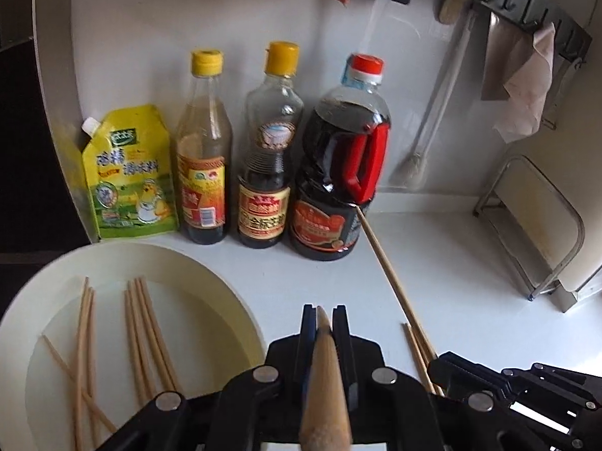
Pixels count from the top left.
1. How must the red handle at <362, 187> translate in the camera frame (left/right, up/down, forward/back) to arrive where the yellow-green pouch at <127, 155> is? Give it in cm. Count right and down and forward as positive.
(-29.4, -4.9, -1.2)
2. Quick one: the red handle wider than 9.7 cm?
no
